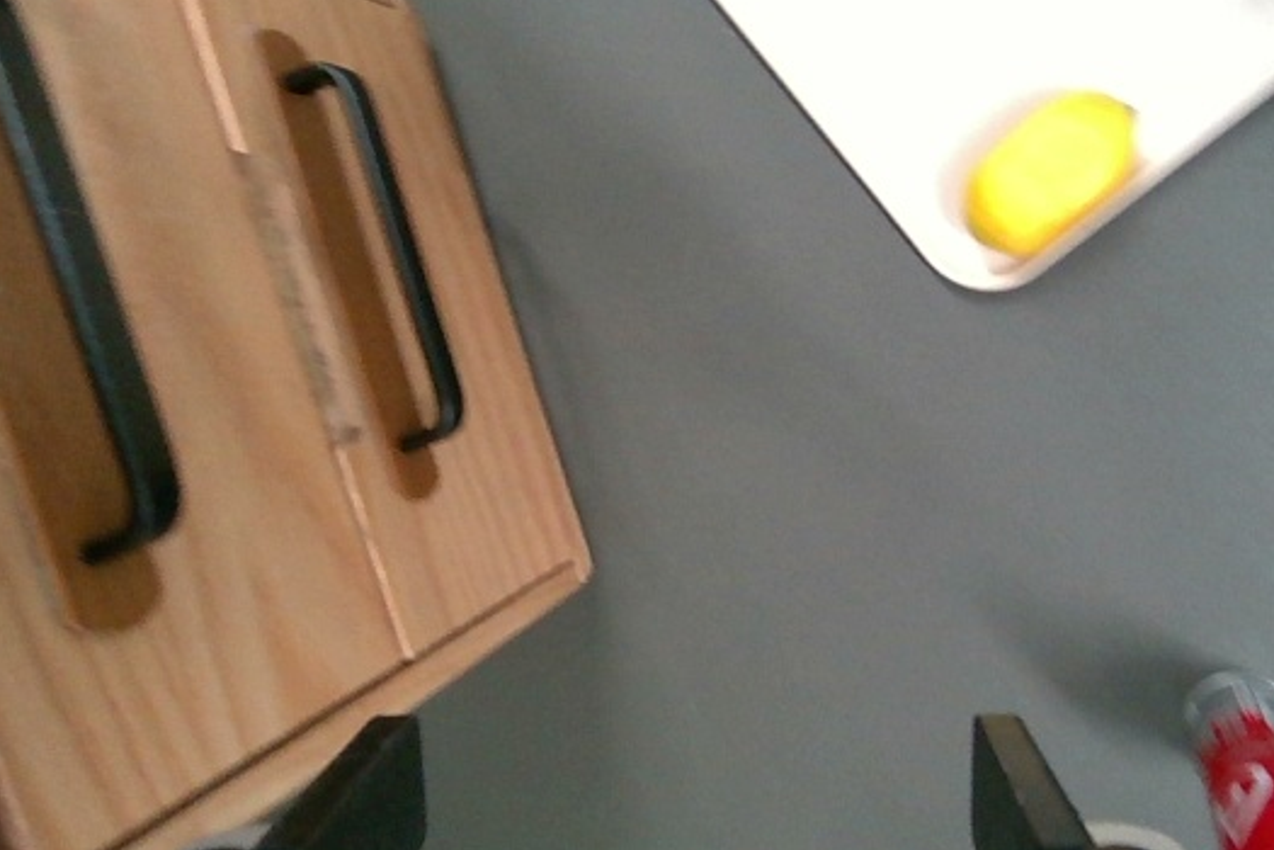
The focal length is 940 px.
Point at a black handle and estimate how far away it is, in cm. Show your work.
Position in the image: (10, 71)
Opposite edges: (16, 14), (135, 544)
Size in the image = √((135 - 16)² + (544 - 14)²) = 543 px
Real size ≈ 15.2 cm
Distance from the camera = focal length · real size / size in the image = 940 · 15.2 / 543 = 26.3 cm
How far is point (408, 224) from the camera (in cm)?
40.0
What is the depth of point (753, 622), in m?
0.520
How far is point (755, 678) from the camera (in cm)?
52.5
